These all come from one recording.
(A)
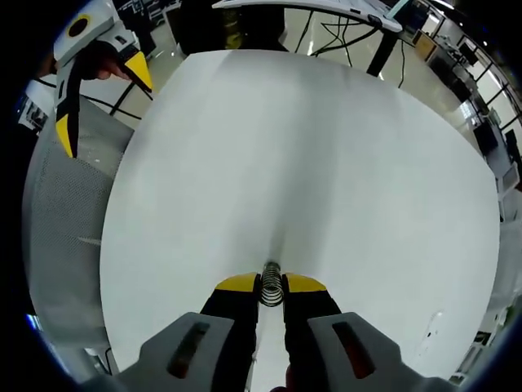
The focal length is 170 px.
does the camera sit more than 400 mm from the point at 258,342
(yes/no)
No.
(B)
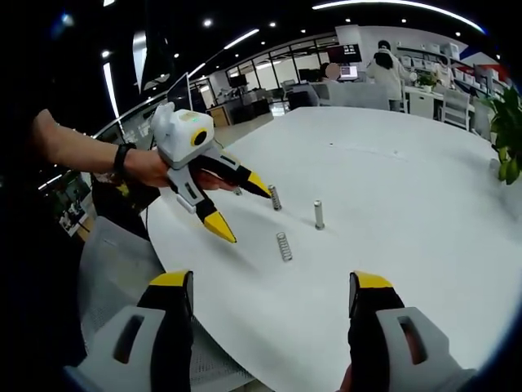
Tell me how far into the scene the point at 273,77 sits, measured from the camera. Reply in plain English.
4827 mm or so.
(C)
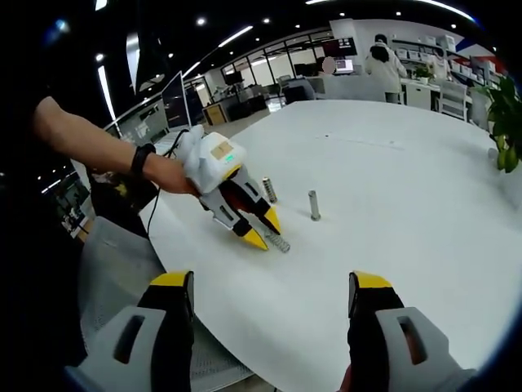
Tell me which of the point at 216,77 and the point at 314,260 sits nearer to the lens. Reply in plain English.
The nearer one is the point at 314,260.
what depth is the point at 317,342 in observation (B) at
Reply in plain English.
The point at 317,342 in observation (B) sits about 151 mm away.
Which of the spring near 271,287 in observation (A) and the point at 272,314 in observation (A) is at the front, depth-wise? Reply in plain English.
That's the spring near 271,287 in observation (A).
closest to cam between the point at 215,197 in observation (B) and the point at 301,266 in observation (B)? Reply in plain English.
The closer one is the point at 301,266 in observation (B).
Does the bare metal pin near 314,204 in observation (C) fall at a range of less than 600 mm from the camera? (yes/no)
Yes.
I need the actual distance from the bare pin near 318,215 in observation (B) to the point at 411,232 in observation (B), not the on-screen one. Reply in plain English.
I'd say 177 mm.
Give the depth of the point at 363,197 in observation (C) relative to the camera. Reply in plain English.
About 293 mm.
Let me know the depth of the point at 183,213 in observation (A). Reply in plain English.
Looks like 179 mm.
